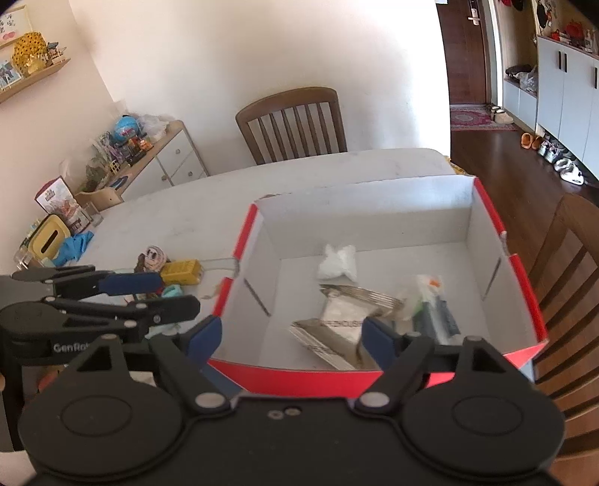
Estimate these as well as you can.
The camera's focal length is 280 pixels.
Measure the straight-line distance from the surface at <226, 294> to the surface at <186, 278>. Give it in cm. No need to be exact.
20cm
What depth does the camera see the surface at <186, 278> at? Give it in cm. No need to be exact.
43cm
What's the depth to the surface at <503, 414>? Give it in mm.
41mm
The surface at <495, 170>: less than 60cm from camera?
No
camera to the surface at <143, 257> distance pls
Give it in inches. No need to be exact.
18in
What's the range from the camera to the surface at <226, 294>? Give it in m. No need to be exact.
0.26m
